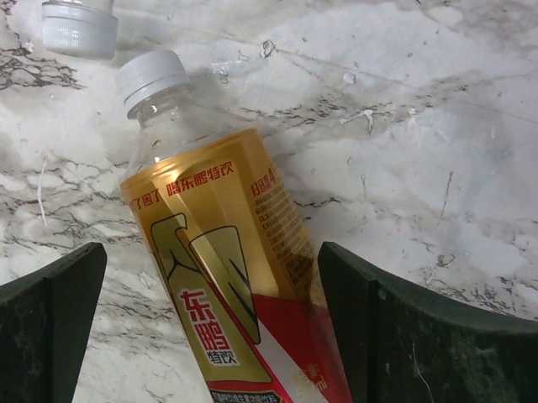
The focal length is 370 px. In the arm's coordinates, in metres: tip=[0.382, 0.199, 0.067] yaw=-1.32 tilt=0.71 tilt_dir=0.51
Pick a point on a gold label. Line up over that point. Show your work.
Gold label: pixel (219, 220)
Spot straight below the gripper: (209, 248)
Gap right in the picture ≈ 0.007 m
Gap up in the picture ≈ 0.017 m
Picture right, in the arm's axes = (cos(yaw), sin(yaw)) = (cos(-1.32), sin(-1.32)) = (0.248, -0.969)
Picture up, in the arm's axes = (-sin(yaw), cos(yaw)) = (0.969, 0.248)
Move = gap right × picture right + gap up × picture up = 0.007 × (0.248, -0.969) + 0.017 × (0.969, 0.248) = (0.018, -0.003) m
Target = tip + move = (0.382, 0.199) + (0.018, -0.003) = (0.400, 0.196) m
Length of the move = √(0.018² + (-0.003)²) = 0.018 m
Lined up already (within 0.02 m)? 0.018 < 0.02, so yes
